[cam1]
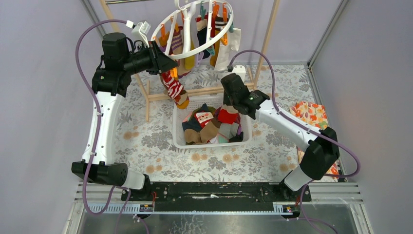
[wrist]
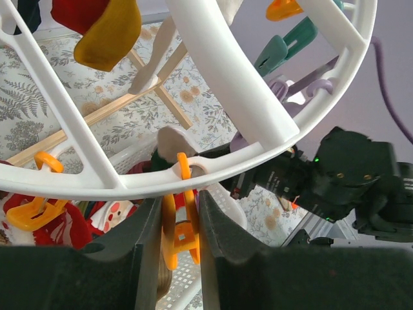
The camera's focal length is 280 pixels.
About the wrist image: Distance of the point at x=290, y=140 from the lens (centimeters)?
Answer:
13.4
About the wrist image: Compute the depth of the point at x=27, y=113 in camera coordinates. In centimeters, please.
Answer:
49.9
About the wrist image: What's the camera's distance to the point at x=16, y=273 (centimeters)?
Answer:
3.1
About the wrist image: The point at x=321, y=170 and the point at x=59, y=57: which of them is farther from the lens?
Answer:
point at x=59, y=57
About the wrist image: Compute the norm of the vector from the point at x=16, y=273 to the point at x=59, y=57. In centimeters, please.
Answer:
65.9
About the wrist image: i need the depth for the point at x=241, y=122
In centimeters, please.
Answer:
13.7
